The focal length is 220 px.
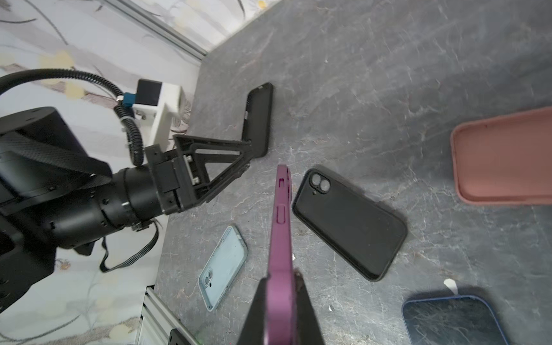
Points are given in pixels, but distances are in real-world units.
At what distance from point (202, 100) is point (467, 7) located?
627 mm

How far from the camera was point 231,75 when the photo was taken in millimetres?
579

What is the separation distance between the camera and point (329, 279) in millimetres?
287

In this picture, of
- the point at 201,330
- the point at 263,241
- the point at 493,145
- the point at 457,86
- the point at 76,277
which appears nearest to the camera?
the point at 493,145

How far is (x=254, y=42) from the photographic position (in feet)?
1.740

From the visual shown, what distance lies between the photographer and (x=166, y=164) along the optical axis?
0.693ft

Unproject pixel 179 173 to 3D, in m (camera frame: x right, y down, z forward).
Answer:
(-0.091, 0.001, 0.208)

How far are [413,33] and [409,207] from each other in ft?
0.674

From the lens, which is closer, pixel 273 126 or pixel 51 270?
pixel 51 270

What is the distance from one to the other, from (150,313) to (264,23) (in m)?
0.779

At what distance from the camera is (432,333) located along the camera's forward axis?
0.201m

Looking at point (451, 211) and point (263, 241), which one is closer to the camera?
point (451, 211)

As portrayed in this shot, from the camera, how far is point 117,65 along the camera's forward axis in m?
0.619

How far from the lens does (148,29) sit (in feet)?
2.196

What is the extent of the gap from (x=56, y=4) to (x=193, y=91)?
35.9cm

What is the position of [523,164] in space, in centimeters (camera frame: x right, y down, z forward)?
(21.2, -0.7, 18.2)

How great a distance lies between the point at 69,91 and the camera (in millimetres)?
552

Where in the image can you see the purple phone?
[280, 231]
